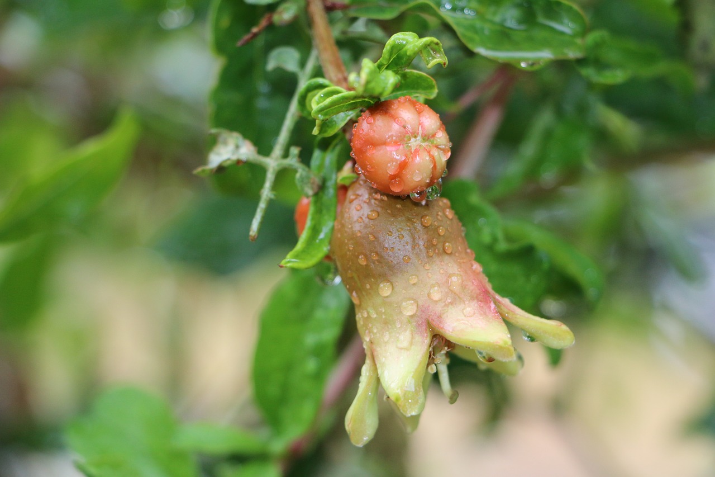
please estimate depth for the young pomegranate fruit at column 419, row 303 roughly 13.3 centimeters
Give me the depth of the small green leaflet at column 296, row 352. roughly 17.8 centimeters
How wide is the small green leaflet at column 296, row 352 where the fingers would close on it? roughly 1.5 centimeters
